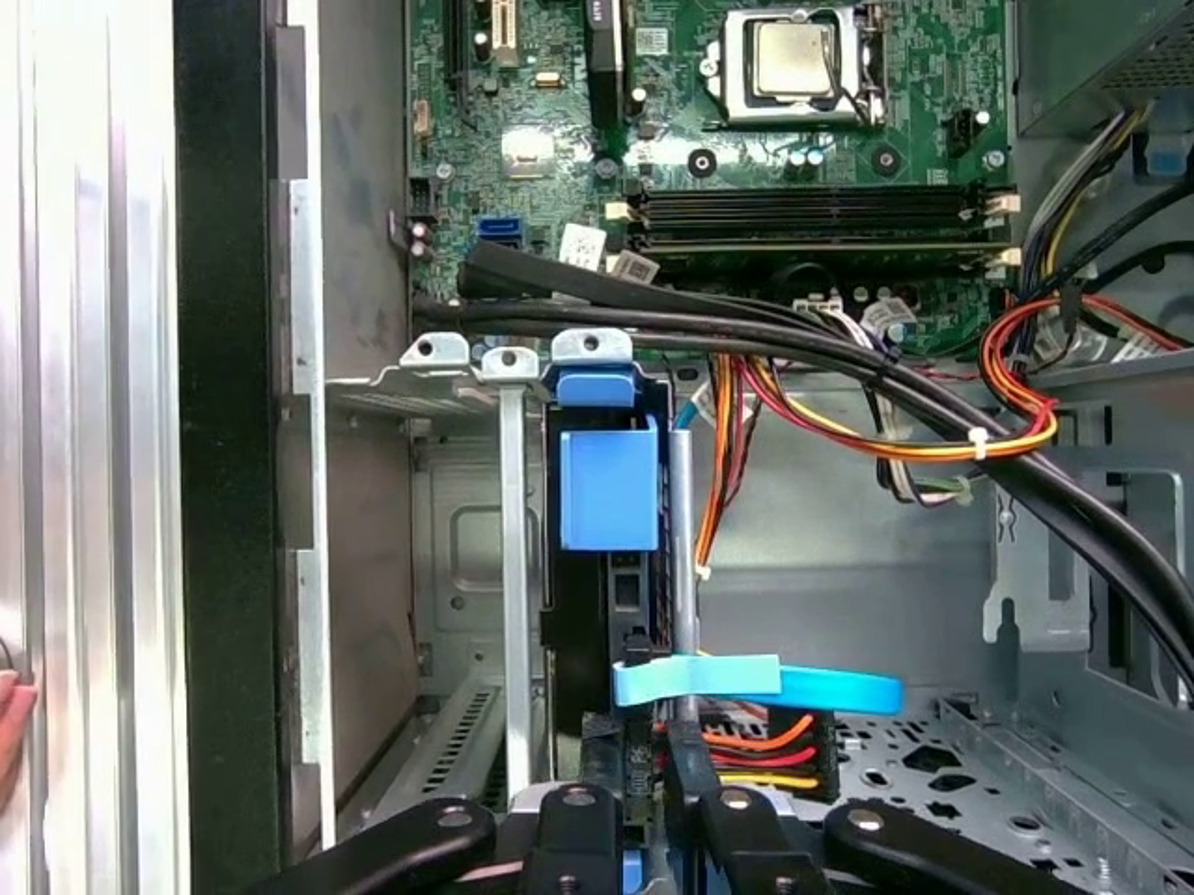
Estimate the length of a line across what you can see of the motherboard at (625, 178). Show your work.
Actual size ≈ 24.3 cm
Edges: (413, 178), (1012, 178)
Apparent size = 1012 - 413 = 599 px
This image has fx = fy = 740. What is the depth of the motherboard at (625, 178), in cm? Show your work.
Distance from the camera = focal length · actual size / apparent size = 740 · 24.3 / 599 = 30.0 cm
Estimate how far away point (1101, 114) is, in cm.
28.7
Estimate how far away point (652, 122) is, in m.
0.299
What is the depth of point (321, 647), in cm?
15.2
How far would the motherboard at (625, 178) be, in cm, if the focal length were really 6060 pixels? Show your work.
Distance from the camera = focal length · actual size / apparent size = 6060 · 24.3 / 599 = 245.8 cm
